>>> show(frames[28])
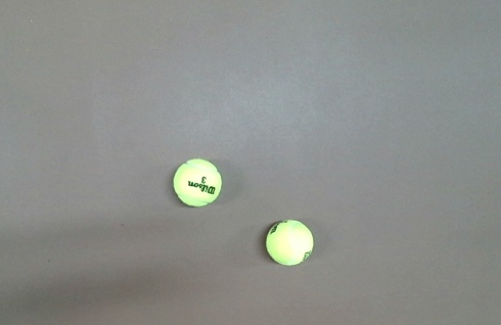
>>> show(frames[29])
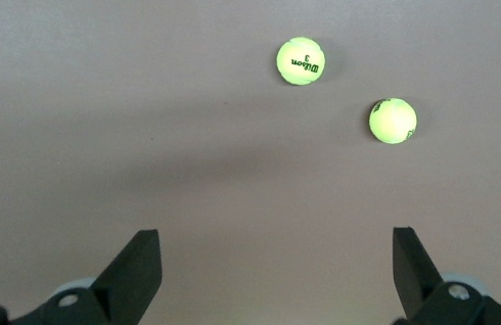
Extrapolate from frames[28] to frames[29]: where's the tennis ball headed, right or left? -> right
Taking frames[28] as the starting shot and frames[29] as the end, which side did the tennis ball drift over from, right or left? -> left
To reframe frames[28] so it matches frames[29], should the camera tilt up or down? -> down
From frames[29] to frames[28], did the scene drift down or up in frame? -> down
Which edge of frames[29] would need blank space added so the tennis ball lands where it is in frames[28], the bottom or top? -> top
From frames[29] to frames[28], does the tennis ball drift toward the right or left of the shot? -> left
